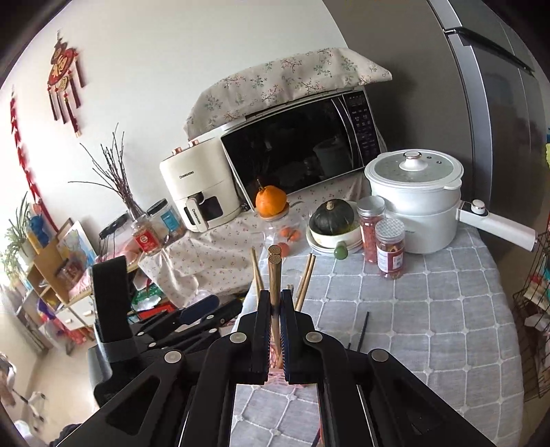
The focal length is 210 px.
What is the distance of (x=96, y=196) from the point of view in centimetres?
80.8

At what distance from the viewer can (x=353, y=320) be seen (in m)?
0.358

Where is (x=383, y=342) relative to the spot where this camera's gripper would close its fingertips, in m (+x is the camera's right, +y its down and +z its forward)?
(0.179, 0.134, 0.168)

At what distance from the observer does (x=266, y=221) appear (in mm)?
553

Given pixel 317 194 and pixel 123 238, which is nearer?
pixel 317 194

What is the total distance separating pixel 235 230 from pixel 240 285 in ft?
0.661

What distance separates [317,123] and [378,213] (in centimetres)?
32.2

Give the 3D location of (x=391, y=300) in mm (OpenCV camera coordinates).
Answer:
(221, 111, 354)

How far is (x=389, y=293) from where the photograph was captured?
0.367 meters

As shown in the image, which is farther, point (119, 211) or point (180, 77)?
point (119, 211)

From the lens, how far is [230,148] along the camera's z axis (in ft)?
1.735

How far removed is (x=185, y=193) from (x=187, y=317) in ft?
1.737

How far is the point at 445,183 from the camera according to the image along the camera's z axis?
27.5cm

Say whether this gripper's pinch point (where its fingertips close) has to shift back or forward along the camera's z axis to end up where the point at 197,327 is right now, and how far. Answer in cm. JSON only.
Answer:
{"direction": "forward", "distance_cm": 3.9}

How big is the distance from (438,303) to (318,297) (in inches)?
9.91

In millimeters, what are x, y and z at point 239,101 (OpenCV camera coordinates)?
(-93, -354, 444)

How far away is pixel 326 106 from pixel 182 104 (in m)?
0.606

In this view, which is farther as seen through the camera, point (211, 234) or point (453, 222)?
point (211, 234)

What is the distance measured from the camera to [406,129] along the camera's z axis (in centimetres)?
57.6

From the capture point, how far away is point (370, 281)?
0.411m

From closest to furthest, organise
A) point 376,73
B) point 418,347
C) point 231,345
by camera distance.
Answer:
point 231,345
point 418,347
point 376,73

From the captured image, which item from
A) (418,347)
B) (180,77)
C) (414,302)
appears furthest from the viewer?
(180,77)

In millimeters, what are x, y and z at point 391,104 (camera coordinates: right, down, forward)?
(424, -510, 575)

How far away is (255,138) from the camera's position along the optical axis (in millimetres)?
522

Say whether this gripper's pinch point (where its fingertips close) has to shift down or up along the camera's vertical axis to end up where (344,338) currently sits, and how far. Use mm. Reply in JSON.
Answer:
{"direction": "down", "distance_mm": 134}

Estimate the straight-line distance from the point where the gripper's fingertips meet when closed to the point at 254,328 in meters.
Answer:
0.044

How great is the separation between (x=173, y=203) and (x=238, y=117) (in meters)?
0.457
